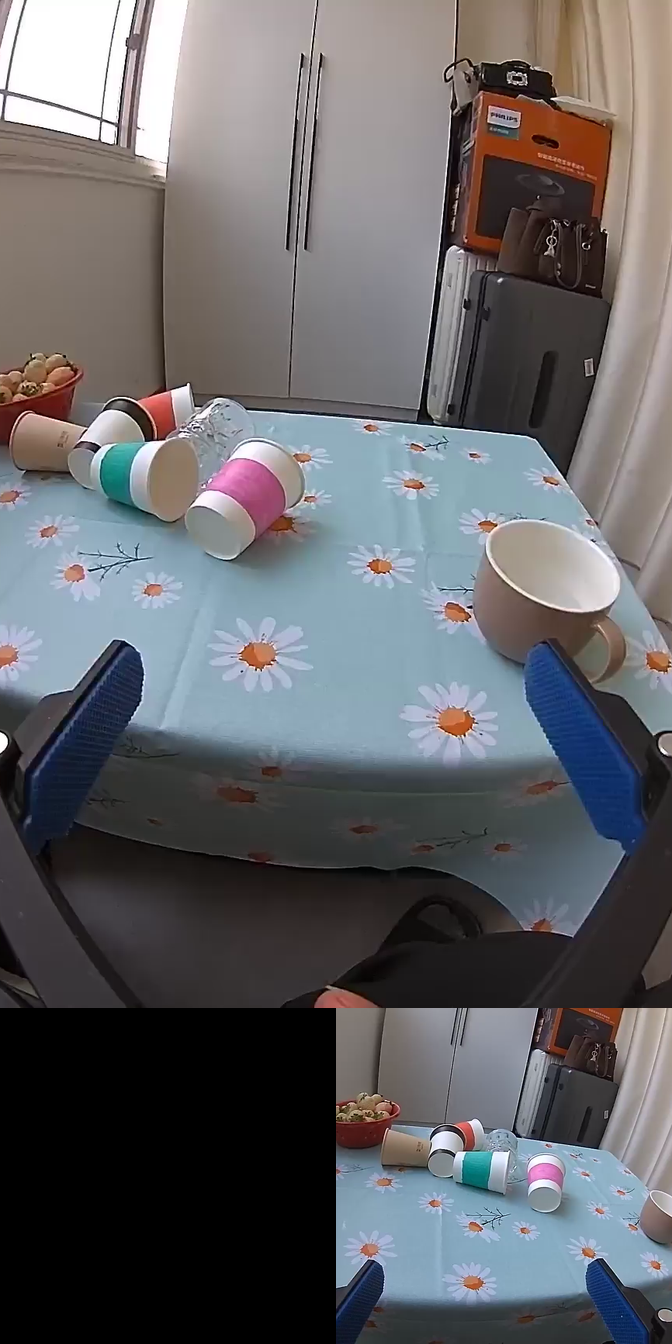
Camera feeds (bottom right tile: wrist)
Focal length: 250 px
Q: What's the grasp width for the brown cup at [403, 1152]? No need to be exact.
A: 59 mm
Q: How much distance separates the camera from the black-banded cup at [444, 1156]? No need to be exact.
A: 434 mm
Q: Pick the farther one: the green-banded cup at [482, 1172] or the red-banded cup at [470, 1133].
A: the red-banded cup
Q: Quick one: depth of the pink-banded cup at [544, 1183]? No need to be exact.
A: 401 mm
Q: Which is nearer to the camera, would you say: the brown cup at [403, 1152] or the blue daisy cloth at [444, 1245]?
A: the blue daisy cloth
